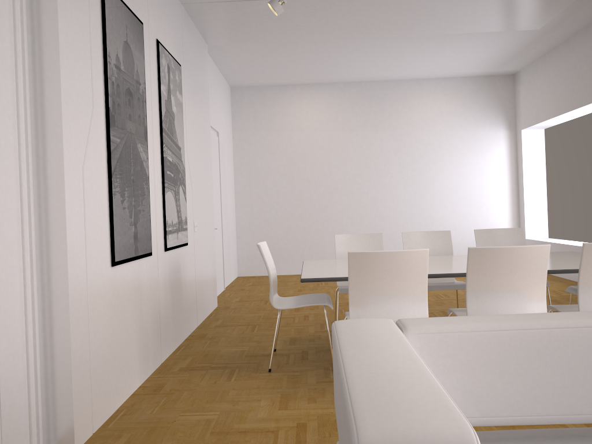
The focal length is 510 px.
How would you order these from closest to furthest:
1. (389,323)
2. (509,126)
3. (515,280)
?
1. (389,323)
2. (515,280)
3. (509,126)

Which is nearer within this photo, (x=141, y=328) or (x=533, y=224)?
(x=141, y=328)

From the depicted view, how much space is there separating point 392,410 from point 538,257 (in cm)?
251

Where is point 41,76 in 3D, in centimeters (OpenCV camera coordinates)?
(-128, -68, 259)

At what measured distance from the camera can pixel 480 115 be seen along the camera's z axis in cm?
934

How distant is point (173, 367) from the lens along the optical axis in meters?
3.97

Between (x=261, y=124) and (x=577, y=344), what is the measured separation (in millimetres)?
8453

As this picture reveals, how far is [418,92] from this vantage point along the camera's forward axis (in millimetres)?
9369

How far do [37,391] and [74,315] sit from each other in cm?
39

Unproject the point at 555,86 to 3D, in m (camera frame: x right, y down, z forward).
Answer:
(3.94, -1.89, 7.78)

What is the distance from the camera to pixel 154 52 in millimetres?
4221

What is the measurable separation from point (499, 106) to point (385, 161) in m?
2.30

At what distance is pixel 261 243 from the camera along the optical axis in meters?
4.14

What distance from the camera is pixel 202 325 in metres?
5.42

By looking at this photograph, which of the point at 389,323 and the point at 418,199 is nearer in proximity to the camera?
the point at 389,323

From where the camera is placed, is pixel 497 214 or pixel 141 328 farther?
pixel 497 214

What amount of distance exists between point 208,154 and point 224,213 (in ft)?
6.69

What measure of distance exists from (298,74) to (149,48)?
494 cm

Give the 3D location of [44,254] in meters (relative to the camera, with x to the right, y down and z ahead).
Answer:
(-1.27, 0.22, 2.59)

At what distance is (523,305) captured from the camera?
119 inches

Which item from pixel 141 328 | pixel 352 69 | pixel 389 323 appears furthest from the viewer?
pixel 352 69

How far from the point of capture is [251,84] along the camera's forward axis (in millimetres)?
9327

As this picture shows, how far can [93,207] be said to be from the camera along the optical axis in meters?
2.92
